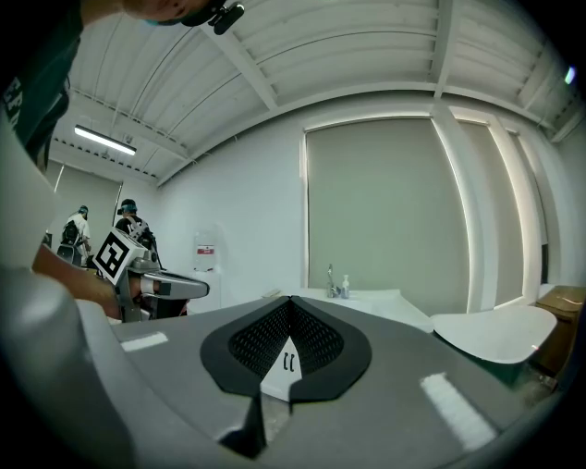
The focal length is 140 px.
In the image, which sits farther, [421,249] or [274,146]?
[274,146]

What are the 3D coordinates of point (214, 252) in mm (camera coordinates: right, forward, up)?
(-926, 1528, -212)

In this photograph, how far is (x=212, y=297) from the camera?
1411 mm

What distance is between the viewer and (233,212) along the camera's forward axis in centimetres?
152.9

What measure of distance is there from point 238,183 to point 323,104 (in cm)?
139.5

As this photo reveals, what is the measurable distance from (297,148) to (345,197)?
0.702m

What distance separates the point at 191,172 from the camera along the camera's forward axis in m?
2.164

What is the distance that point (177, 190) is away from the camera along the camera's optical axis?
7.623 feet

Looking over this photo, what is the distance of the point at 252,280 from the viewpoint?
4.304 feet

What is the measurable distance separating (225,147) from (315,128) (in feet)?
4.470

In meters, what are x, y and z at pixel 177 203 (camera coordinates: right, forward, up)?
(-2.238, 2.227, 0.600)

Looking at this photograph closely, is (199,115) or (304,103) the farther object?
(199,115)

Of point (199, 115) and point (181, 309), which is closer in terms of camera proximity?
point (181, 309)

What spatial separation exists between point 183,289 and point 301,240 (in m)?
1.049

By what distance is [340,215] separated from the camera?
122.6 centimetres

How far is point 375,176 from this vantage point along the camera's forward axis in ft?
3.712

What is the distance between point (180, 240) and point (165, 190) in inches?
75.67

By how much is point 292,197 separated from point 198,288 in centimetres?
114.6

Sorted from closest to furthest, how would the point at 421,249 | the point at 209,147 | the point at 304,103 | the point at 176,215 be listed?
1. the point at 421,249
2. the point at 304,103
3. the point at 209,147
4. the point at 176,215

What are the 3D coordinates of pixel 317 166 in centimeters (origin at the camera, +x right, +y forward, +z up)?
(25.9, 136.9, 72.0)

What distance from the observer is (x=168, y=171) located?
96.51 inches

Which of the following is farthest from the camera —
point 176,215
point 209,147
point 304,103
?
point 176,215

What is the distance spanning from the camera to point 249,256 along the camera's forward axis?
1.362 meters
